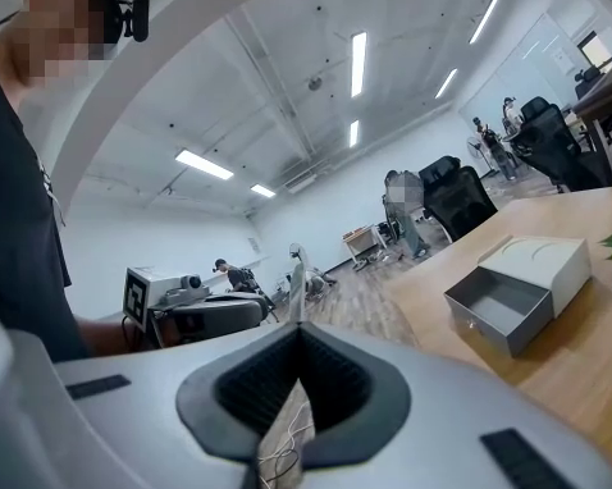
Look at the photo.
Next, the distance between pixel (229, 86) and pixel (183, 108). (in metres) Around 0.68 m, point to point.
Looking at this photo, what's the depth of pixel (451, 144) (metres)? Around 4.40 m.
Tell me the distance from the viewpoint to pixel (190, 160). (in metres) Roughly 2.12 m.
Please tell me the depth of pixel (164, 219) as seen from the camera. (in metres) Depth: 2.92 m.
